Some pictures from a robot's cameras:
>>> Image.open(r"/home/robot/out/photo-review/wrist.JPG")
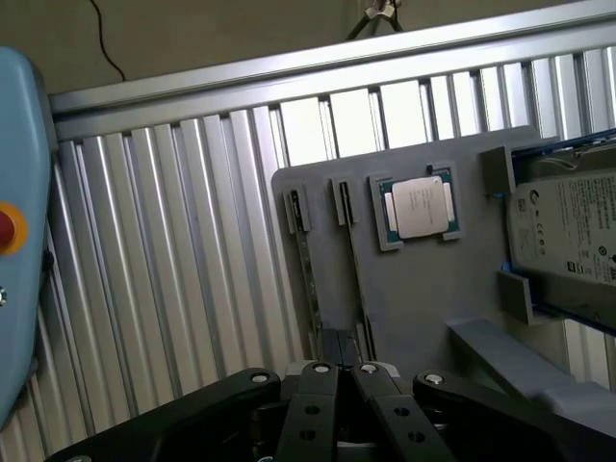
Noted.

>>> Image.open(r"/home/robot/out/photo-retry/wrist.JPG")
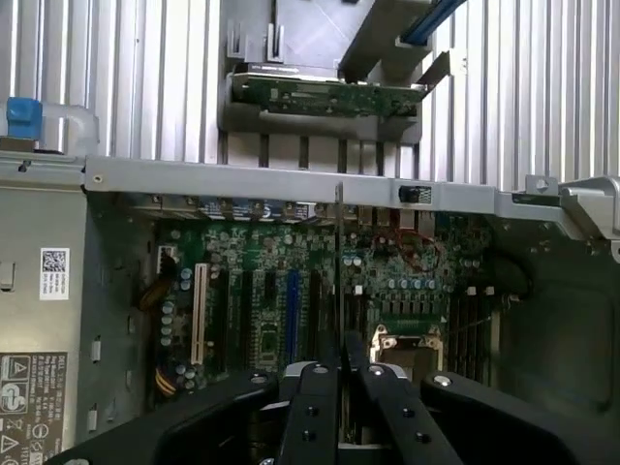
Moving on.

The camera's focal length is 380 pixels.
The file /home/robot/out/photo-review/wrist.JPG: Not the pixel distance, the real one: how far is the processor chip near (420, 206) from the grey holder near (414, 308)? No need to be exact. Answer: Around 8 cm, point to point.
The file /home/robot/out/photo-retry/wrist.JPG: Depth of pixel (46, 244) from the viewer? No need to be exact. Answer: Depth: 19 cm.
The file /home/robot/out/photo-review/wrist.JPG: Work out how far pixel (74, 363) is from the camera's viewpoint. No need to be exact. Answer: 32 cm from the camera.
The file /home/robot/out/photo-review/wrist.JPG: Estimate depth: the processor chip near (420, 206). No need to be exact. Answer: Close to 28 cm.
